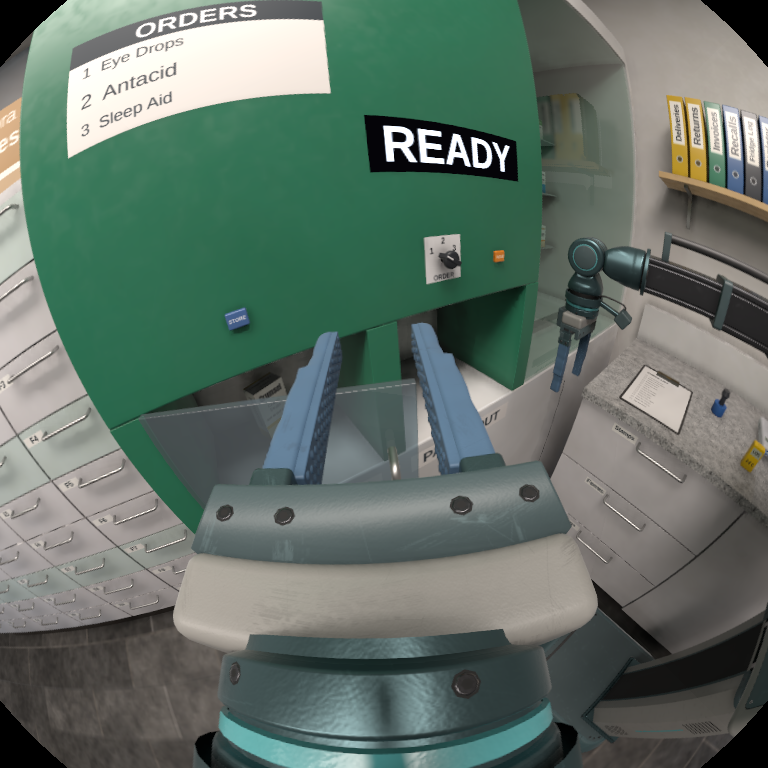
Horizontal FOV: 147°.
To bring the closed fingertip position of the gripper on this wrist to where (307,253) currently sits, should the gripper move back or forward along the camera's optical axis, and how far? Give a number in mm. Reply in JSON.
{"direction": "forward", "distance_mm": 150}

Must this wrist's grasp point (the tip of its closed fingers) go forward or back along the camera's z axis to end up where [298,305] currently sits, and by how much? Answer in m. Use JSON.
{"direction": "forward", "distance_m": 0.175}

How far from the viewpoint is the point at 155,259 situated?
228 millimetres

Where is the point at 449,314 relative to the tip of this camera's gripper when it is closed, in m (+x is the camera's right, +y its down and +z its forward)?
(0.187, -0.170, 0.641)

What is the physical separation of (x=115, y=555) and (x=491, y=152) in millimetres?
1507

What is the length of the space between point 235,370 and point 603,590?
164.9cm

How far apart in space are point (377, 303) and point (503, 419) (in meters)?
0.512

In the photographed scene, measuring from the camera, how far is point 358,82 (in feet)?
0.750

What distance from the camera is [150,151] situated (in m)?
0.168

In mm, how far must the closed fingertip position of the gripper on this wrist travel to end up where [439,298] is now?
315

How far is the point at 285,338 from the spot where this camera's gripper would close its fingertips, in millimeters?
221

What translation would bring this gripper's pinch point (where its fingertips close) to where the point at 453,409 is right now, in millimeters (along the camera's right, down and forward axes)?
(27, 32, -70)

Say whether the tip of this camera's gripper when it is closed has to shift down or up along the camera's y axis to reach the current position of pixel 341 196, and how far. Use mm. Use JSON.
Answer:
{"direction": "up", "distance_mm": 195}

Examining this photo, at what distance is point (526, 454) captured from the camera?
0.972 meters

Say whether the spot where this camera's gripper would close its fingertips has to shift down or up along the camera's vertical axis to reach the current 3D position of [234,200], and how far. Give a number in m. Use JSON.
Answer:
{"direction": "up", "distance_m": 0.167}

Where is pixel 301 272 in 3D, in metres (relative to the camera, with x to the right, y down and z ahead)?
(-0.096, -0.130, 0.324)

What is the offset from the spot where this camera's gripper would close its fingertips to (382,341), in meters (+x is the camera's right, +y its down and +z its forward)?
(0.002, -0.037, 0.263)

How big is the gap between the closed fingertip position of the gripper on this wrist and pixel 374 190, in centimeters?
26.1

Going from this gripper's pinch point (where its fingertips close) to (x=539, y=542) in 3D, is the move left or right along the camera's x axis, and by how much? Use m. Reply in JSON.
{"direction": "right", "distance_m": 0.034}

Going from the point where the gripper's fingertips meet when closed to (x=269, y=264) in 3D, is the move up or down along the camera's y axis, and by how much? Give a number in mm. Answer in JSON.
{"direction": "up", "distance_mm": 109}
